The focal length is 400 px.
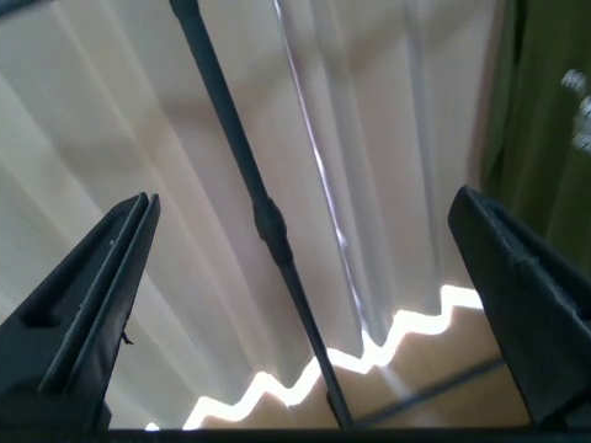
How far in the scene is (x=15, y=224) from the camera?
0.67m

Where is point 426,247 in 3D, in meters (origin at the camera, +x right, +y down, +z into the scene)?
(0.332, 0.067, 1.047)

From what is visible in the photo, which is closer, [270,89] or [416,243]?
[270,89]

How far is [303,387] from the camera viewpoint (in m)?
1.21

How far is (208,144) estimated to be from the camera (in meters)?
0.70

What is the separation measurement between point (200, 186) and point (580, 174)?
2.017ft

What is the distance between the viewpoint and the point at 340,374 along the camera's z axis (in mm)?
1187

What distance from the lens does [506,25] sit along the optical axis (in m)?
0.74

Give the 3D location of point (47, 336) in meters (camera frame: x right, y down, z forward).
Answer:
(-0.059, 0.028, 0.092)

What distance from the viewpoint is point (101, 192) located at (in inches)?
26.62

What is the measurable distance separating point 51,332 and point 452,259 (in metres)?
1.13

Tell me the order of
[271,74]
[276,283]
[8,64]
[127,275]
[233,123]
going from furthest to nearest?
[276,283] > [271,74] > [8,64] > [233,123] > [127,275]

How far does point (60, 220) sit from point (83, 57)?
29.3cm

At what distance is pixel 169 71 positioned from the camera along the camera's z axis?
1.970ft

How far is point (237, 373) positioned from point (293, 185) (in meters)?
0.64

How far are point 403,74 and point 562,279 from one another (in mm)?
684

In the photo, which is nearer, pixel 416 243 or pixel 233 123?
pixel 233 123

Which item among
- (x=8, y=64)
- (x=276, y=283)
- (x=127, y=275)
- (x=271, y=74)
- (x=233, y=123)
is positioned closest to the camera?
(x=127, y=275)

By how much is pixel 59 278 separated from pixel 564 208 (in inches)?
31.15

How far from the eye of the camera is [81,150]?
24.67 inches

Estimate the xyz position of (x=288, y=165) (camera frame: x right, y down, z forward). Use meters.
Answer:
(-0.015, -0.109, 0.778)

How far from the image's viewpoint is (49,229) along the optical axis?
703 millimetres
